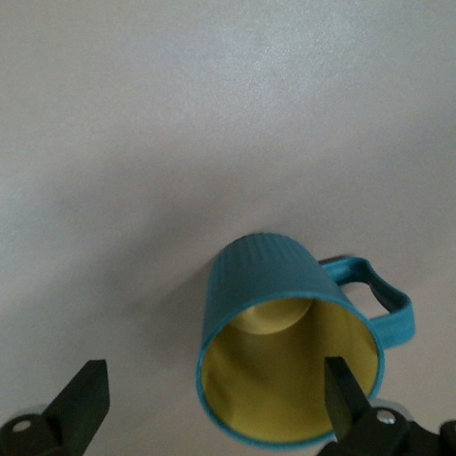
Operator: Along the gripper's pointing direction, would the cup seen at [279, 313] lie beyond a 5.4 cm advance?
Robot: Yes
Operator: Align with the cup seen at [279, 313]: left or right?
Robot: Right, no doubt.
